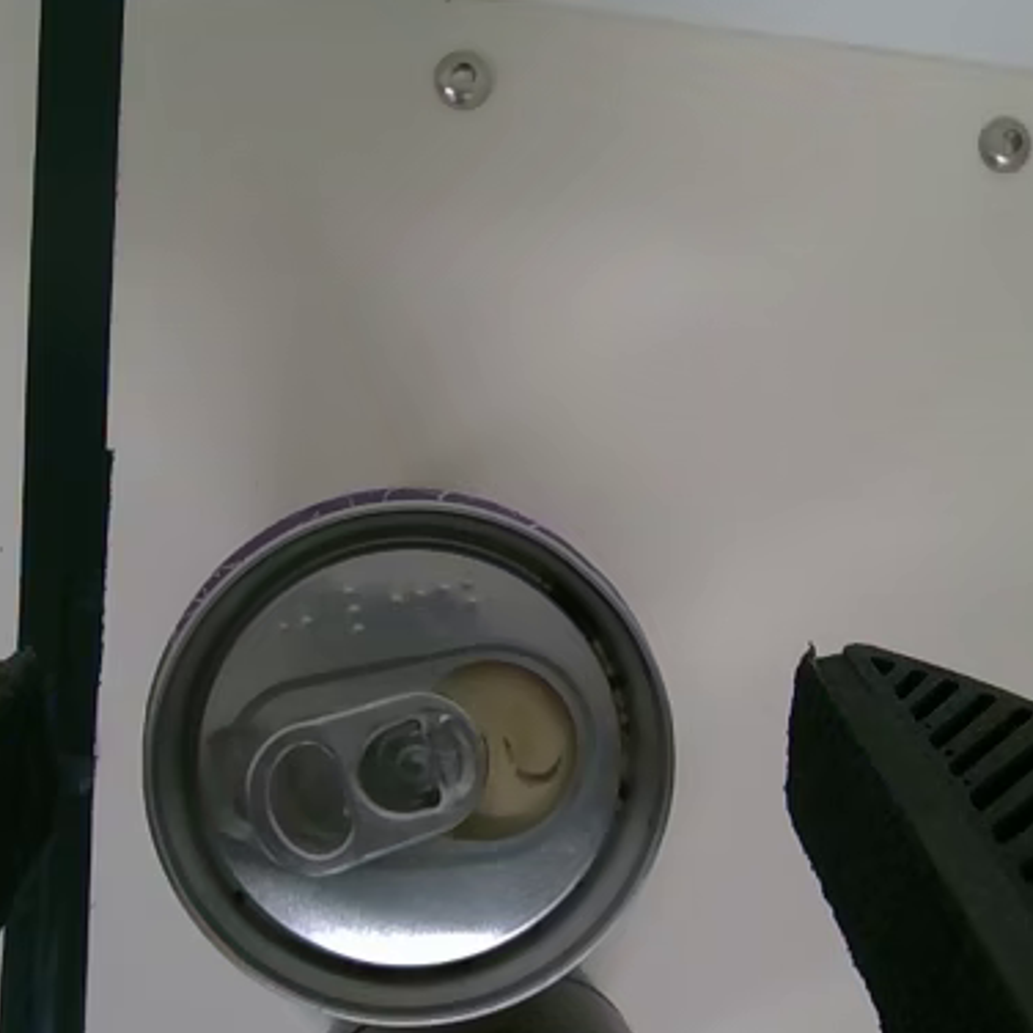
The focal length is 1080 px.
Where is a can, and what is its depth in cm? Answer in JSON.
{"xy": [407, 734], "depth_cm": 11.2}
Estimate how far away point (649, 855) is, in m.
0.12
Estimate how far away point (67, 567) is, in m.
0.25
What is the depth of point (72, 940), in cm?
25.7
